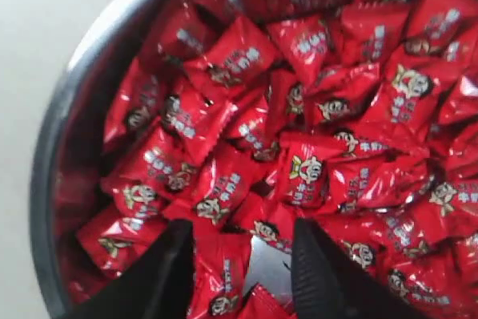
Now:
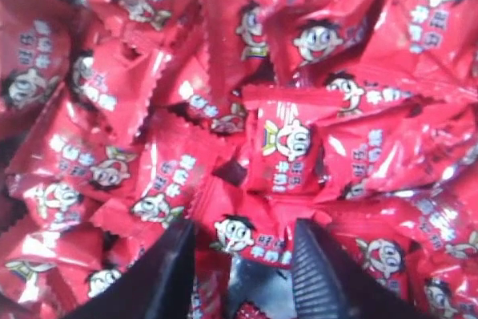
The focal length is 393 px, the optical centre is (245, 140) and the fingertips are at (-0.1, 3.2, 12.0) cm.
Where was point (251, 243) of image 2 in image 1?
[275, 240]
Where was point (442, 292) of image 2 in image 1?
[399, 279]
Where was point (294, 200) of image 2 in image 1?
[304, 211]
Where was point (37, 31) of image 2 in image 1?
[152, 82]
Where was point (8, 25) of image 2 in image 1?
[138, 78]
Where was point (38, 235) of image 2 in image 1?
[125, 220]
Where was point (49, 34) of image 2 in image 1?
[157, 84]
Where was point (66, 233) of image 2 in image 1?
[147, 221]
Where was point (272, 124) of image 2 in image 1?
[297, 158]
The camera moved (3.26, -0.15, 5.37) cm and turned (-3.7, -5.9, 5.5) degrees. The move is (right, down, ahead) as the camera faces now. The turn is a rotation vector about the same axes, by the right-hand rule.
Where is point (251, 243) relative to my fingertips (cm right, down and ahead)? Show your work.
Same point in image 1: (275, 240)
Lens distortion: small
Corrected for the turn = (275, 240) rotated by (3.7, 5.9, -5.5) degrees = (324, 209)
Shift in x = 324 - 251 = 73 px
Pixels from centre = 324 - 245 = 79 px
Depth = (focal length * move right - pixels from centre * move ahead) / shift = (393 * 3.26 - 79 * 5.37) / 73 = (1281.18 - 424.23) / 73 = 856.95 / 73 = 11.7 cm
Right of the camera = (x - centre x) * depth / focal length = (251 - 245) * 11.7 / 393 = 0.2 cm
Down from the camera = (y - centre y) * depth / focal length = (243 - 140) * 11.7 / 393 = 3.1 cm
From the fingertips = (right, down, depth) - fingertips = (0.2, 3.1, 11.7) - (-0.1, 3.2, 12.0) = (0.3, -0.1, -0.3) cm
Is that point where the fingertips would close? yes
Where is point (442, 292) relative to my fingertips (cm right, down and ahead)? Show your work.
Same point in image 1: (399, 279)
Lens distortion: small
Corrected for the turn = (399, 279) rotated by (3.7, 5.9, -5.5) degrees = (456, 239)
Shift in y = 239 - 292 = -53 px
Pixels from centre = 239 - 140 = 99 px
Depth = (focal length * move down - pixels from centre * move ahead) / shift = (393 * (-0.15) - 99 * 5.37) / (-53) = (-58.95 - 531.63) / (-53) = -590.58 / (-53) = 11.1 cm
Right of the camera = (x - centre x) * depth / focal length = (442 - 245) * 11.1 / 393 = 5.6 cm
Down from the camera = (y - centre y) * depth / focal length = (292 - 140) * 11.1 / 393 = 4.3 cm
From the fingertips = (right, down, depth) - fingertips = (5.6, 4.3, 11.1) - (-0.1, 3.2, 12.0) = (5.7, 1.1, -0.9) cm
Is that point where the fingertips would close? no
